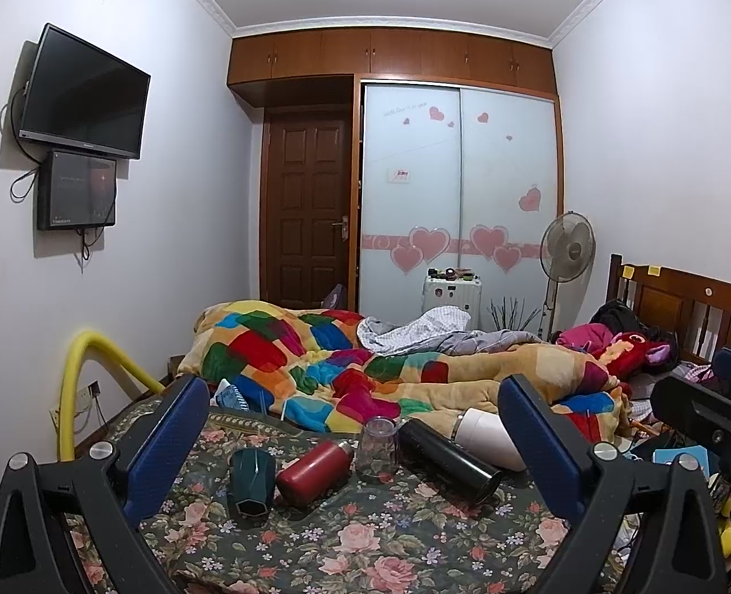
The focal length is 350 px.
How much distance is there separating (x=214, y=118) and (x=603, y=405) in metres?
2.690

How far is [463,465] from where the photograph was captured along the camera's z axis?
0.445 metres

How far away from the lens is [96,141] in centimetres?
95.4

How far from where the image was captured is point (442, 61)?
6.655 ft

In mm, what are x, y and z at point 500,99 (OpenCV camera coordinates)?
(993, -1413, 2076)

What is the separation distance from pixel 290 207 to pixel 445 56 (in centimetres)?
182.1

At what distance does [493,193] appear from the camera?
2.233 metres

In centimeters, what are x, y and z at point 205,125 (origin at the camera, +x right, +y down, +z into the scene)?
(-108.6, -115.8, 196.2)

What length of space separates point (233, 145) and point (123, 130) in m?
1.460

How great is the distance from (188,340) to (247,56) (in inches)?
84.82

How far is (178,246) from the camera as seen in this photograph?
6.025 ft

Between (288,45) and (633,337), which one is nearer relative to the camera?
(633,337)

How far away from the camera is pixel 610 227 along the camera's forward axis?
5.244 feet

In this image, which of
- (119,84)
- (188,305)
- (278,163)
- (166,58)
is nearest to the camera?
(119,84)

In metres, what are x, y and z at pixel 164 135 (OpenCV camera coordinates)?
(-1.108, -0.880, 1.529)

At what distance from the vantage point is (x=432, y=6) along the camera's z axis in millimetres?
1724

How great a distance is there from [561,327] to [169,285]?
8.560ft

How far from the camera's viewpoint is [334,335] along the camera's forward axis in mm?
1270

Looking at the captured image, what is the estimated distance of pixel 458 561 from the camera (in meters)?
0.330

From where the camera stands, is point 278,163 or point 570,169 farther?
point 278,163

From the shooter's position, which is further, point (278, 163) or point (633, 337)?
point (278, 163)

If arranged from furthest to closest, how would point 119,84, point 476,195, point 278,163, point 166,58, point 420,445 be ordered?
point 278,163, point 476,195, point 166,58, point 119,84, point 420,445

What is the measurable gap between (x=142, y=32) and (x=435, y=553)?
7.068 ft
